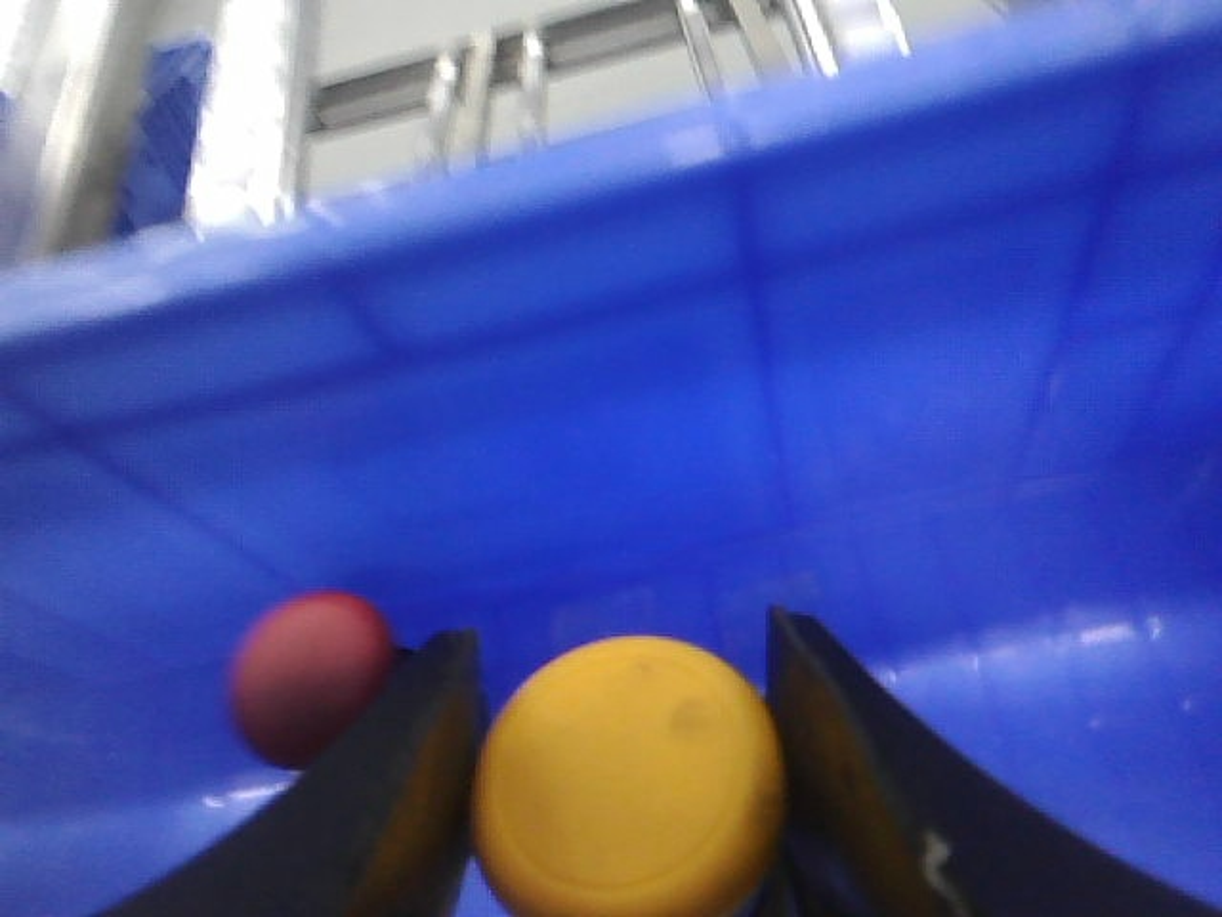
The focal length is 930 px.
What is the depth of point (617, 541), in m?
0.266
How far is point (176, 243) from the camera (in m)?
0.165
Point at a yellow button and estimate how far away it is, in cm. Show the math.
Pixel: (631, 774)
Endpoints: (478, 776), (783, 776)
Size in pixels = 783 - 478 = 305 px
Real size: about 3.1 cm
Depth = focal length * real size / size in pixels = 930 * 3.1 / 305 = 9.5 cm
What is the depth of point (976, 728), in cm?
25.7
